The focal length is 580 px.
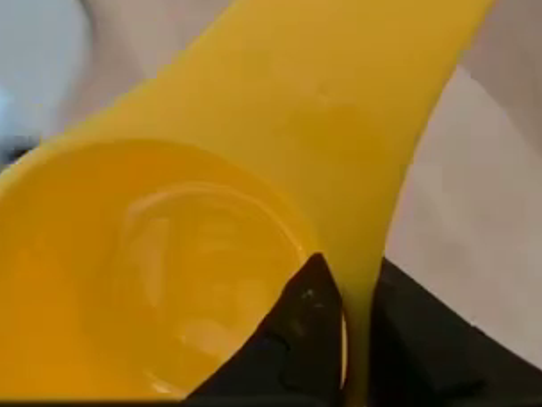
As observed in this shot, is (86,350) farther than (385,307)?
Yes

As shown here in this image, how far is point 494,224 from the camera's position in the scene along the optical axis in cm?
20.2

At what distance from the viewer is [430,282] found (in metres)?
0.23

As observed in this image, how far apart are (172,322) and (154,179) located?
0.03 metres

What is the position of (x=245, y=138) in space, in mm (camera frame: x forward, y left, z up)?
(93, 4, 11)

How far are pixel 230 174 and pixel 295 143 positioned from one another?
14mm

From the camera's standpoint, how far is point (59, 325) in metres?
0.11

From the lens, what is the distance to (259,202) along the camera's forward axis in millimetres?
110

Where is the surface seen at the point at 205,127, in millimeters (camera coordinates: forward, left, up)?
(94, 10, 12)

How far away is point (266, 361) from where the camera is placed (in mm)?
65

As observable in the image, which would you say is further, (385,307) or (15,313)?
(15,313)

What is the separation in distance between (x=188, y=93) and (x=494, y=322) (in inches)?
6.46

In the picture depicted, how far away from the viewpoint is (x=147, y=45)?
32.3 centimetres

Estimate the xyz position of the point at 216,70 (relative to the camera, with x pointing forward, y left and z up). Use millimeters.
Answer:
(94, 9, 22)

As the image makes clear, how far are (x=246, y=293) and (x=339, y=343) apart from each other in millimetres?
48

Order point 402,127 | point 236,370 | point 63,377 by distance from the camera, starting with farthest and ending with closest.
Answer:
point 63,377 > point 402,127 > point 236,370

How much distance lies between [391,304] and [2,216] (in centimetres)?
6.7

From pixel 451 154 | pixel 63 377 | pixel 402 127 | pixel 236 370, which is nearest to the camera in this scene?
pixel 236 370

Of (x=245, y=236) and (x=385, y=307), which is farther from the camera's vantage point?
(x=245, y=236)

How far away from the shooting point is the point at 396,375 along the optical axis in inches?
3.07

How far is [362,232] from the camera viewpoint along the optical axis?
0.09m

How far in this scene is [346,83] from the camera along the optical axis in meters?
0.09

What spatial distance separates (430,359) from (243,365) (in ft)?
0.07
